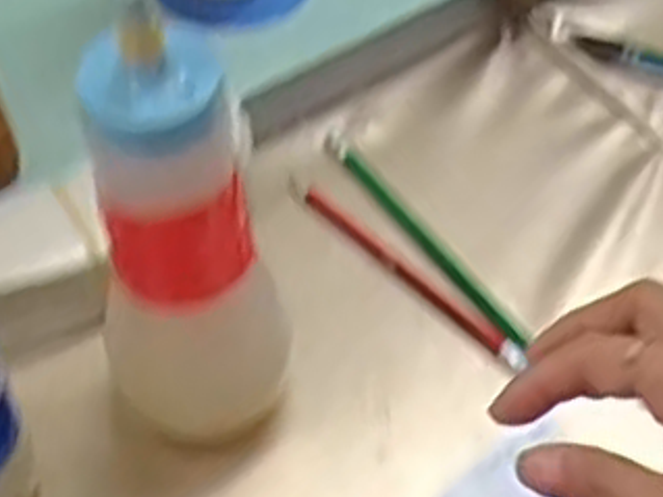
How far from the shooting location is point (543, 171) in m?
0.600

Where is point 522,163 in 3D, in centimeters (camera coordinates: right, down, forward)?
(9.2, -4.1, 60.6)

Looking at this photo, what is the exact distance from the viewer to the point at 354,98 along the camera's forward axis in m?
0.633

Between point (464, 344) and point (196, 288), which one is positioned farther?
point (464, 344)

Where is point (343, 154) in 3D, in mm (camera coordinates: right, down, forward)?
(6, -44, 605)

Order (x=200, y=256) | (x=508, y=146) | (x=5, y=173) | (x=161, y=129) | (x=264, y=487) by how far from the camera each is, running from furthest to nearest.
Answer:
(x=508, y=146), (x=5, y=173), (x=264, y=487), (x=200, y=256), (x=161, y=129)

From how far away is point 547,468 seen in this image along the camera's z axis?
39.3cm

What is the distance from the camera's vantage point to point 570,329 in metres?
0.422

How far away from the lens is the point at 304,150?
0.607m

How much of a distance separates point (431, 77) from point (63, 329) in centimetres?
22.9

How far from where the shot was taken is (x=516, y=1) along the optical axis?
628 mm

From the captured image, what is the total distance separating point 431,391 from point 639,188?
15.3 cm

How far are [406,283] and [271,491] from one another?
114 mm

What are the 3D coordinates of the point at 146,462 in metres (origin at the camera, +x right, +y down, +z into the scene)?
(-0.073, 0.084, 0.508)

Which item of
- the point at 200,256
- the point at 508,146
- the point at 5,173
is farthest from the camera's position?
the point at 508,146

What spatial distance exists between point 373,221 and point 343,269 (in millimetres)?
29

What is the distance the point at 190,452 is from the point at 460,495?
0.358 ft

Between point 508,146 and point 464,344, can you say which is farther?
point 508,146

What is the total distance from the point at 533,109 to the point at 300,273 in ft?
0.513

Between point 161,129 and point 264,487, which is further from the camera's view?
point 264,487

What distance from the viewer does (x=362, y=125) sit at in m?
0.618

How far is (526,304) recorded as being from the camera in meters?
0.543

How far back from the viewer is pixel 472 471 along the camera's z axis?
49.0 cm
